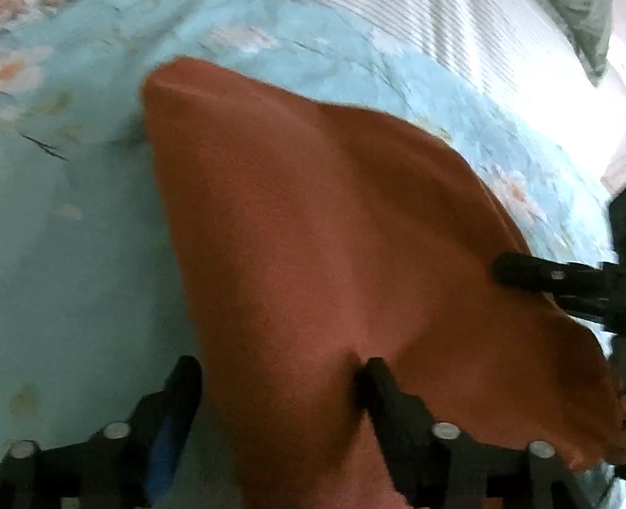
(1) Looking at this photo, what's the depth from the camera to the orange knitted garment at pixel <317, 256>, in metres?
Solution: I'd say 0.136 meters.
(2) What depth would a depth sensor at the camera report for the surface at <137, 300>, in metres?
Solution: Around 0.138 meters.
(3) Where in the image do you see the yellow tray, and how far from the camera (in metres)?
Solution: This image doesn't seem to have a yellow tray in it.
